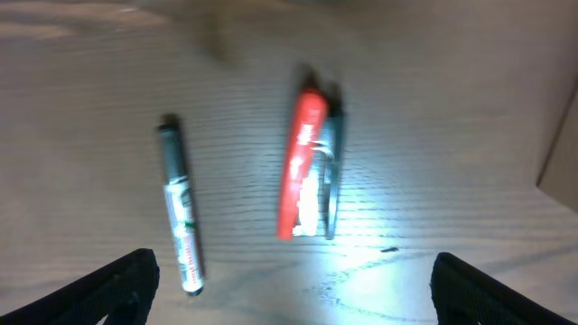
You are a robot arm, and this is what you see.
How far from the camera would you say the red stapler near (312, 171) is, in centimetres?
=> 18.7
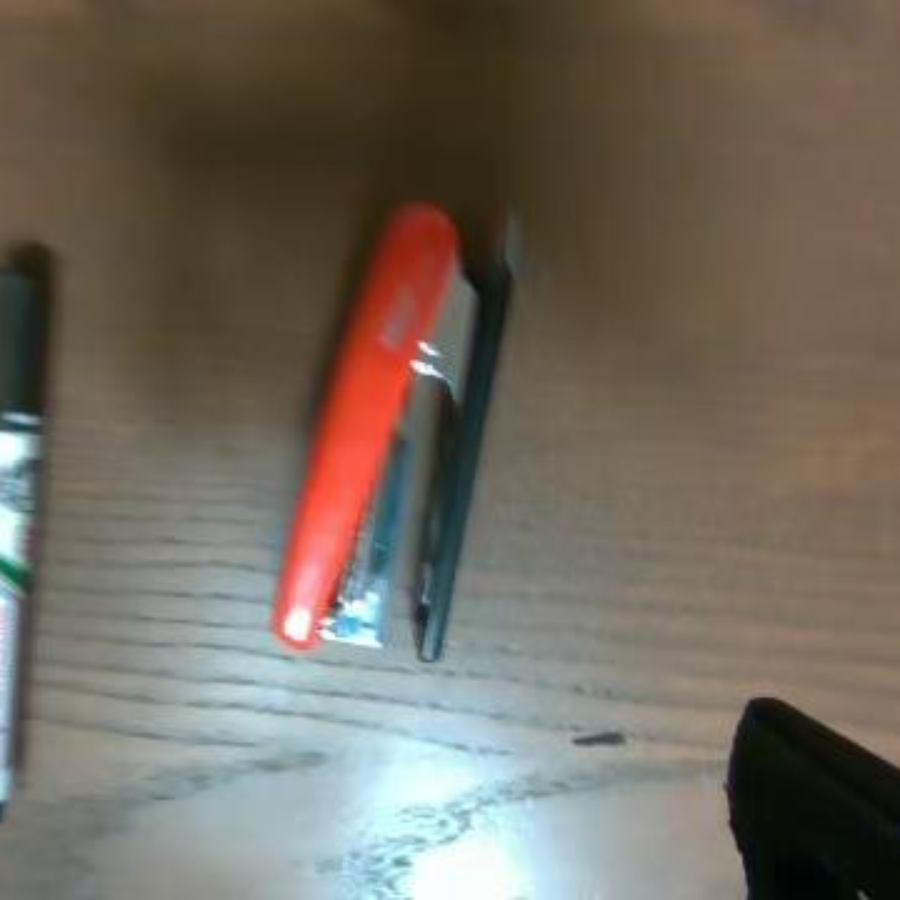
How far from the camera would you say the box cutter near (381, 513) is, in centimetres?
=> 18.6
